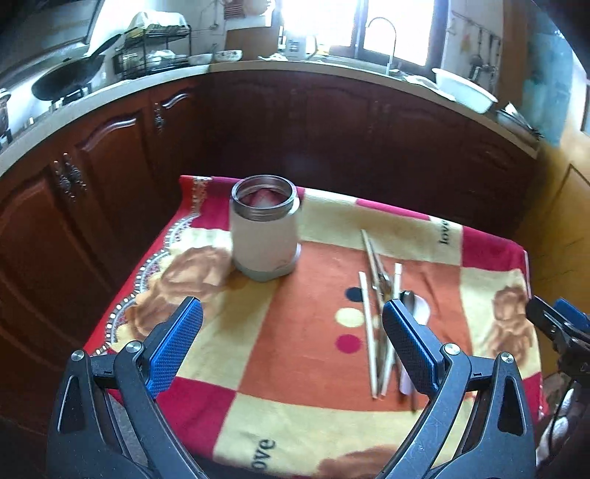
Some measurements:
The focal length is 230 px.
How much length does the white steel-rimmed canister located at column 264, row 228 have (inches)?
6.0
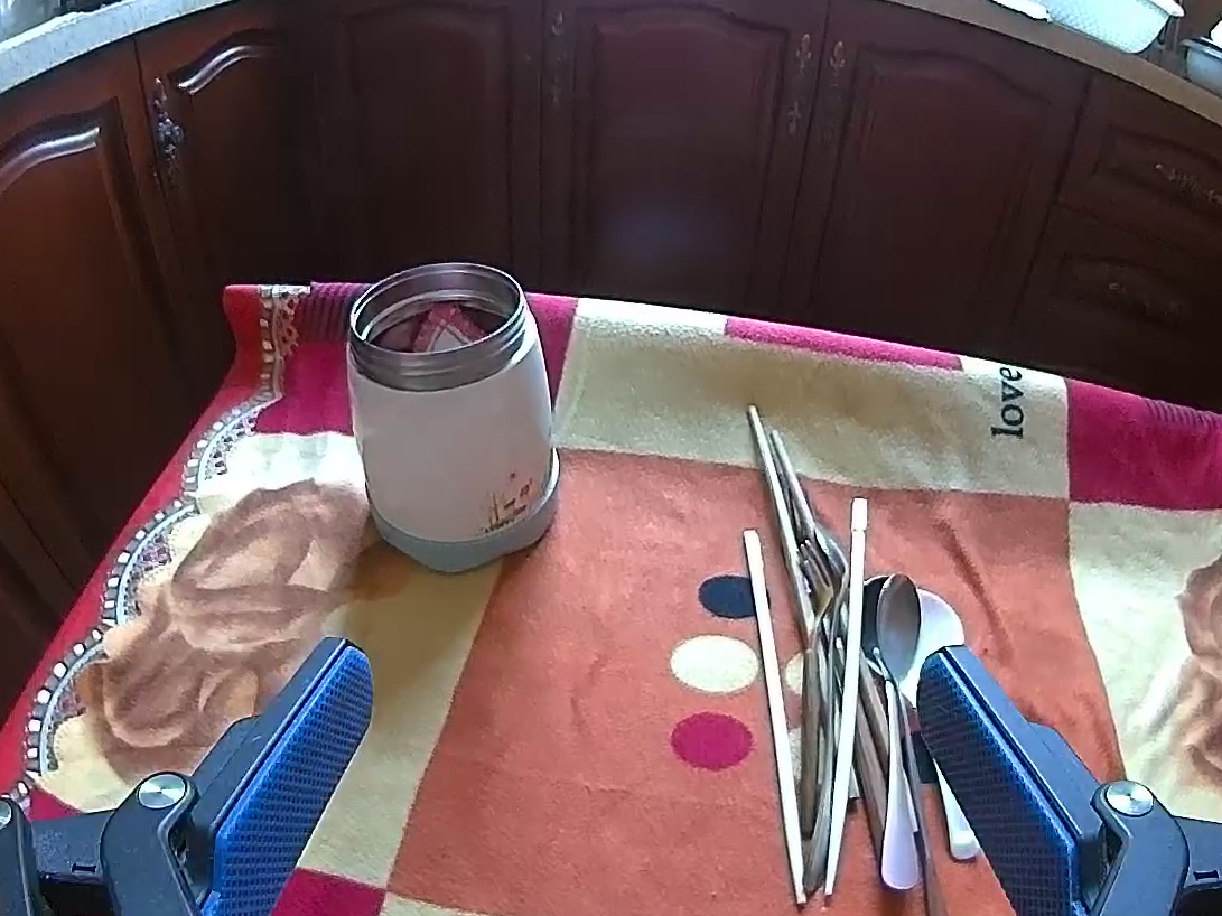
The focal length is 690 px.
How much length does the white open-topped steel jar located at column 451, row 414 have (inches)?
6.0
